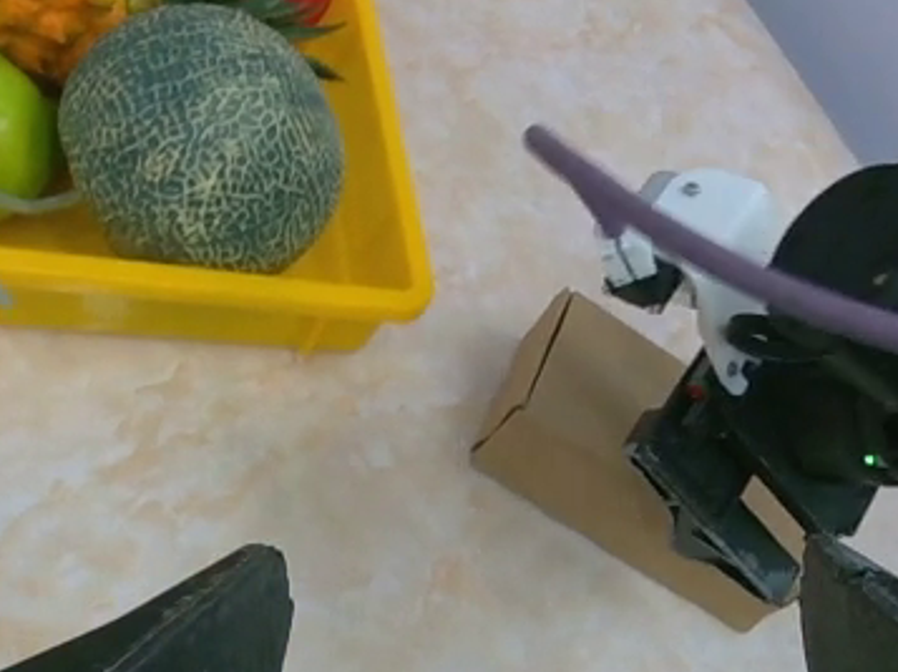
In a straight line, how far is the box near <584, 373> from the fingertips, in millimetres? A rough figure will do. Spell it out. three hundred forty-six millimetres
